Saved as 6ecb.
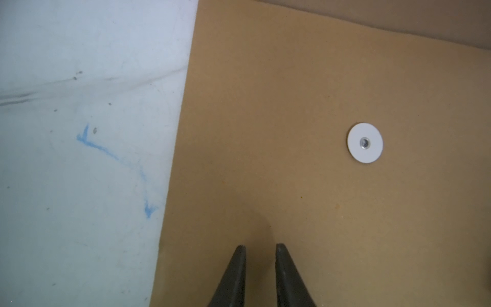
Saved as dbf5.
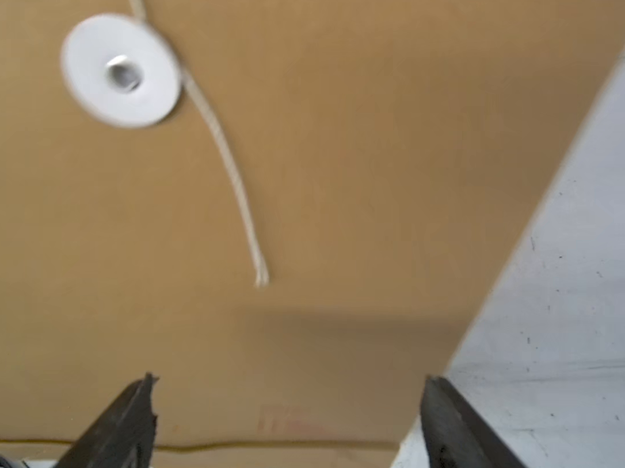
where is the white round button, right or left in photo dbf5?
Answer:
left
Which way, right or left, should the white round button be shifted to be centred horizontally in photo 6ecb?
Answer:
left
